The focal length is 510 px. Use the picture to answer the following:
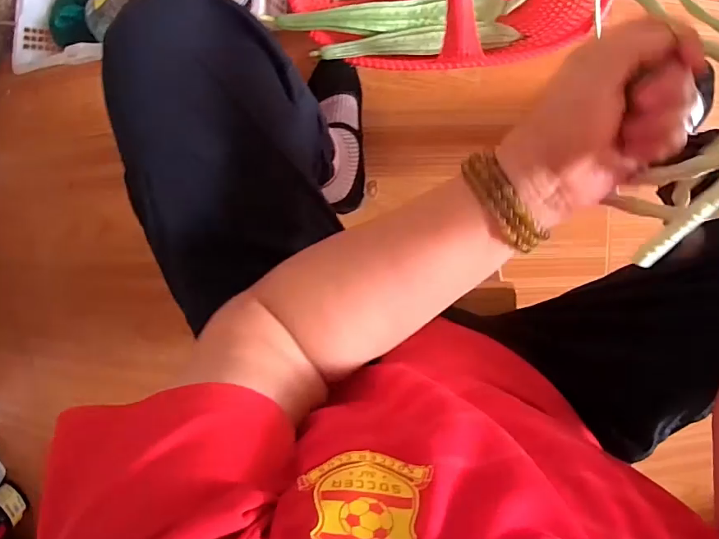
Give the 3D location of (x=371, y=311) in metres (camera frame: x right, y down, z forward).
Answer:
(0.007, 0.024, 0.290)

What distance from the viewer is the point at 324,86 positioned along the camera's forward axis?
2.325ft

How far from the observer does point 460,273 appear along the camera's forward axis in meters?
0.282

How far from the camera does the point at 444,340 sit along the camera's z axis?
359 millimetres

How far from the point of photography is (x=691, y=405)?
1.095 feet

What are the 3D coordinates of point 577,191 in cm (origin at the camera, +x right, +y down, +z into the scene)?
(11.5, -4.1, 24.9)

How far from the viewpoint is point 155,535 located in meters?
0.144

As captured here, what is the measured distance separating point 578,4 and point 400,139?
317 millimetres

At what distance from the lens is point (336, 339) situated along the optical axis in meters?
0.292

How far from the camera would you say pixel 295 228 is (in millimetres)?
378

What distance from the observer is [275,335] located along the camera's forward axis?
11.00 inches

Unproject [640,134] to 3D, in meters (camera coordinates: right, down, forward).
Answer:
(0.145, -0.071, 0.228)

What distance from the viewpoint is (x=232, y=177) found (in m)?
0.336
